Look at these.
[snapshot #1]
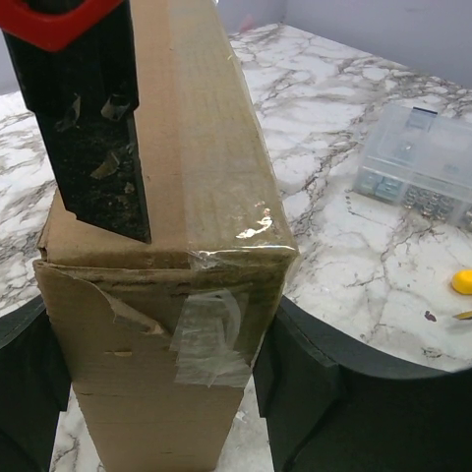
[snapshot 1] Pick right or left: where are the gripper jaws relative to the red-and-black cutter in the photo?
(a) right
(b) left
(a) right

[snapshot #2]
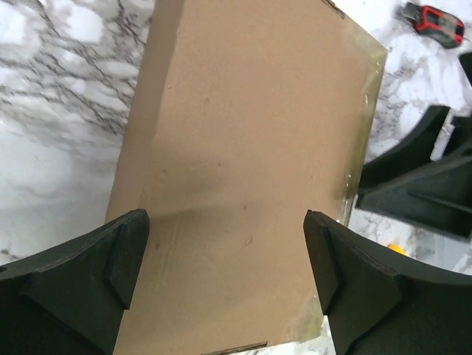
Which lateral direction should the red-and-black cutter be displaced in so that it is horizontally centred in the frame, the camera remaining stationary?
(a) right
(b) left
(b) left

